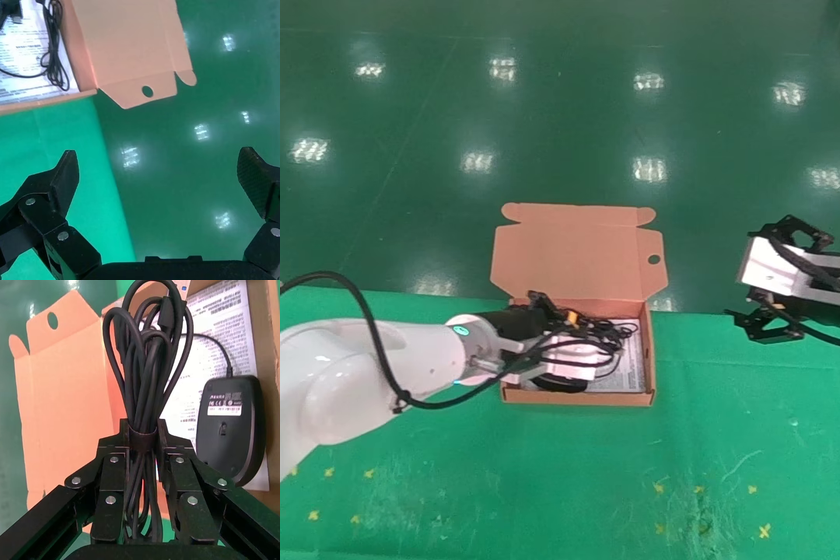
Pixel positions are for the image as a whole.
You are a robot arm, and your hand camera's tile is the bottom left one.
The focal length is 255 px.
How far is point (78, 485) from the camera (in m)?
0.11
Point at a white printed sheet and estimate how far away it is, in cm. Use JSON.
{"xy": [226, 321], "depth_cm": 23.7}
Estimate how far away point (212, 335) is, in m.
0.25
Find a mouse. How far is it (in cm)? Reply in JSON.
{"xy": [230, 429], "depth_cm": 22.0}
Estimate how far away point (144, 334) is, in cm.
13.3
